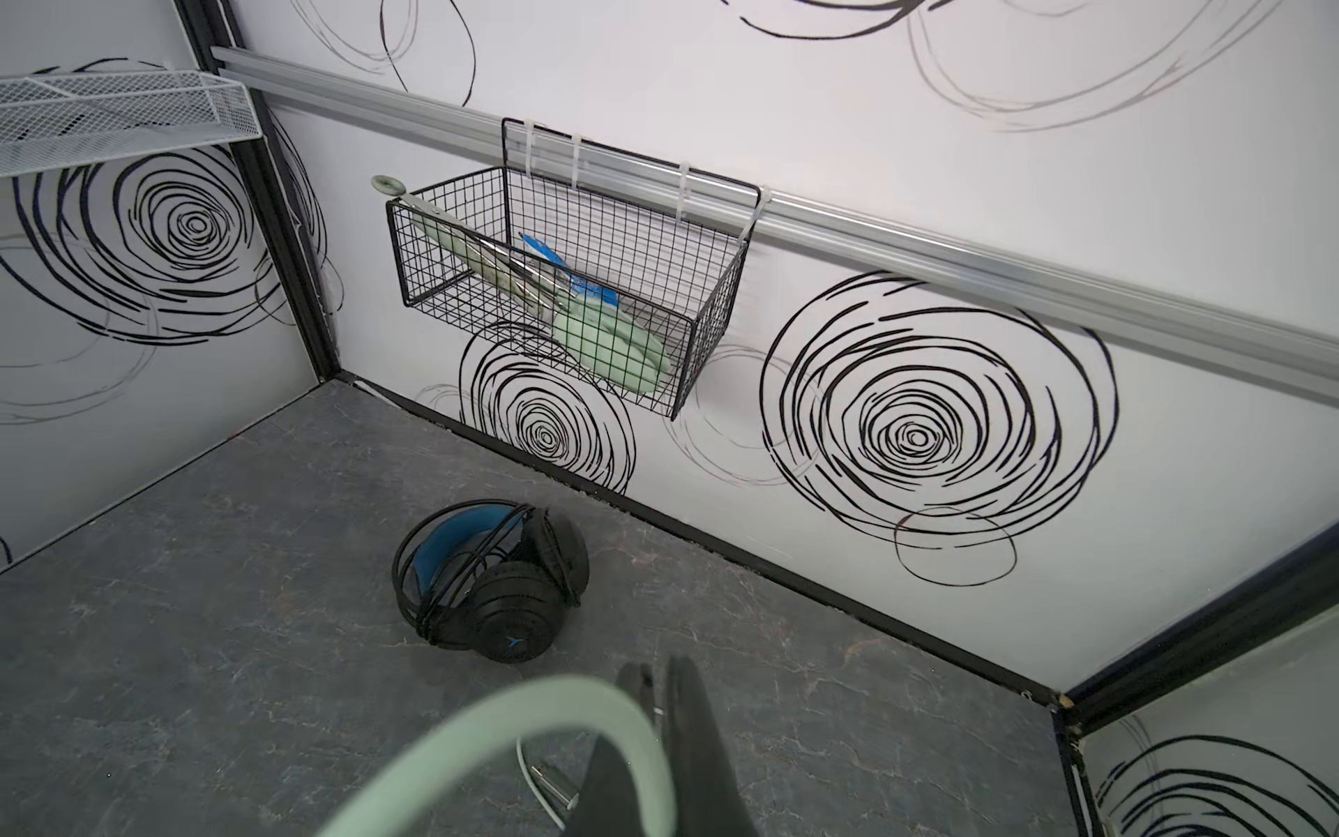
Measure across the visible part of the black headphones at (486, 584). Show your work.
Physical size ≈ 17.6 cm
Edge pixels: (470, 648), (508, 501)
Size in the image = √((508 − 470)² + (648 − 501)²) = 152 px
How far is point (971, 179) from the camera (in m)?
0.361
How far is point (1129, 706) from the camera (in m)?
0.513
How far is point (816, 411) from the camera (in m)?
0.526
